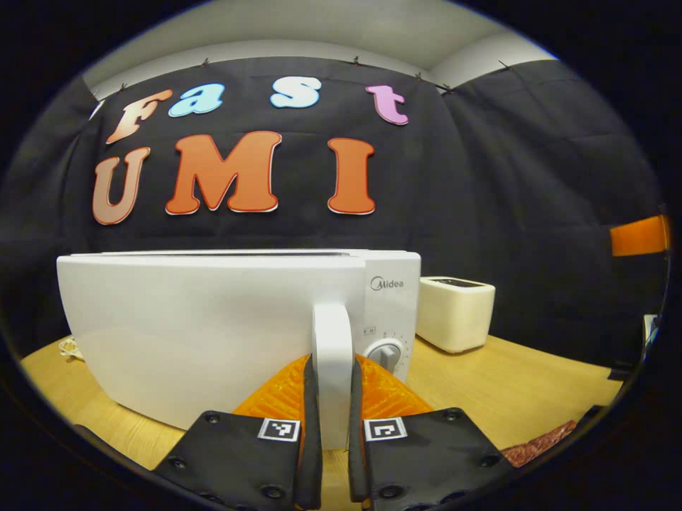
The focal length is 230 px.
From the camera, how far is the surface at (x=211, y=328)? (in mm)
122
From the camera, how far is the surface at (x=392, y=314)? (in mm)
192
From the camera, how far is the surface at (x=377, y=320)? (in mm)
188
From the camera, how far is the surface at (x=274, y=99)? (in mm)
653
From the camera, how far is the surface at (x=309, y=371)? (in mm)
106
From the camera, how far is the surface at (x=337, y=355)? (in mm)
109
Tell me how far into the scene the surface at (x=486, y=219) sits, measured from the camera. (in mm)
684
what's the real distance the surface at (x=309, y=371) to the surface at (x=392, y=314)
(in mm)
107
